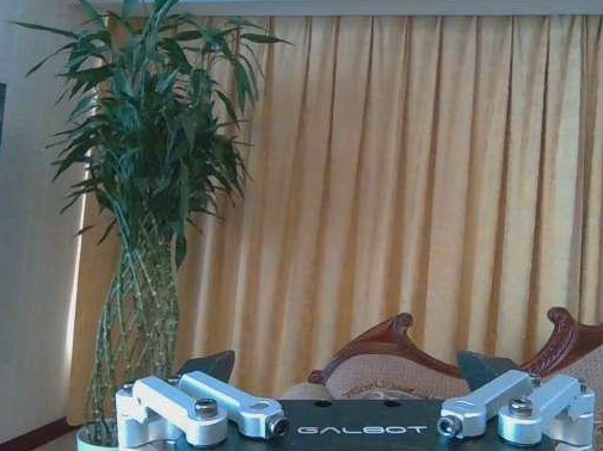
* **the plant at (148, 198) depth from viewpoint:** 180 cm.
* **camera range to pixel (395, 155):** 236 cm.
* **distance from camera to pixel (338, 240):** 239 cm.
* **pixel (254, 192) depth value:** 251 cm.
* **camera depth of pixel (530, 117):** 222 cm.
